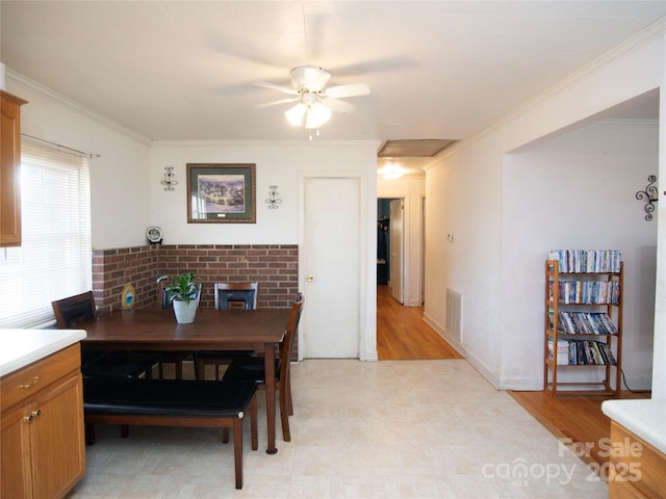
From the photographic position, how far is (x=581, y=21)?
1.68 metres

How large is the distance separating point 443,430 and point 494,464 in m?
0.41

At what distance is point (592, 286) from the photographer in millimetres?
3014

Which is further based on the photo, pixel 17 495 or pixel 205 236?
pixel 205 236

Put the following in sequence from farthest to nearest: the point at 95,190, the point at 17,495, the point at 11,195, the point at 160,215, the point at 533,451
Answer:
the point at 160,215, the point at 95,190, the point at 533,451, the point at 11,195, the point at 17,495

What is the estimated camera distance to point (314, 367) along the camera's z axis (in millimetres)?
3754

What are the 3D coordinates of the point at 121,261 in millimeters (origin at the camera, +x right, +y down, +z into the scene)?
(-1854, 105, 3252)

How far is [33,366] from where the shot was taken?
5.25 feet

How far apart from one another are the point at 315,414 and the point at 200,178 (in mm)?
2598

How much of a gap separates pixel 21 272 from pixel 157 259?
1.54 m

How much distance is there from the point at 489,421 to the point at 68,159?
11.9ft

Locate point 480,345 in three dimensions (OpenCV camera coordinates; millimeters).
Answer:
(1455, 951, 3670)

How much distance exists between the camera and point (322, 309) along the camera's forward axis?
13.2ft

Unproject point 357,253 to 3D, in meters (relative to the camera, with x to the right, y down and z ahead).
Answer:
(0.26, 0.04, 4.00)

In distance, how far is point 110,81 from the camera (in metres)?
2.35

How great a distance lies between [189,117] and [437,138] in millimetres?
2356

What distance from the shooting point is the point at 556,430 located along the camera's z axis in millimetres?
2586

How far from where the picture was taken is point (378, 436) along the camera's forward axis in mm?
2504

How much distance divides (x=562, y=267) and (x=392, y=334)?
2423mm

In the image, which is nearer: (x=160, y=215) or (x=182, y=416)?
(x=182, y=416)

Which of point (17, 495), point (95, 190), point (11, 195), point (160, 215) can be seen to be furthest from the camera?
point (160, 215)

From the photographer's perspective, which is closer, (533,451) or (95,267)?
(533,451)

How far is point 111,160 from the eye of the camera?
321cm
